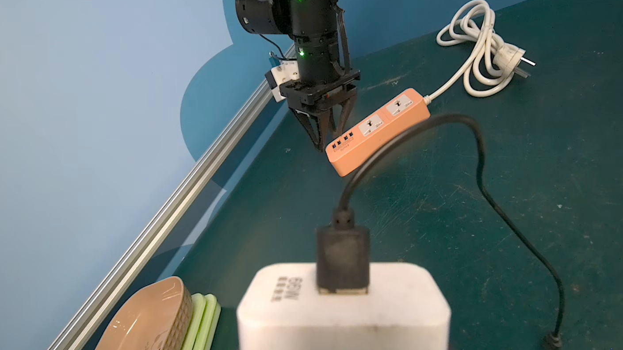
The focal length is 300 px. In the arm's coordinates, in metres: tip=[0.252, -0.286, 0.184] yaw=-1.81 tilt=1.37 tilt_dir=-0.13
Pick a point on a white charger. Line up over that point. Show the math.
White charger: pixel (342, 340)
Spot straight below the gripper: (342, 334)
Gap right in the picture ≈ 0.017 m
Gap up in the picture ≈ -0.015 m
Picture right, in the arm's axes = (cos(yaw), sin(yaw)) = (cos(-1.81), sin(-1.81)) = (-0.237, -0.972)
Picture up, in the arm's axes = (-sin(yaw), cos(yaw)) = (0.972, -0.237)
Move = gap right × picture right + gap up × picture up = 0.017 × (-0.237, -0.972) + (-0.015) × (0.972, -0.237) = (-0.019, -0.013) m
New position = tip + move = (0.252, -0.286) + (-0.019, -0.013) = (0.233, -0.299) m
Distance to move = √((-0.019)² + (-0.013)²) = 0.023 m
Lined up before the move (within 0.02 m)? 0.023 ≥ 0.02, so no
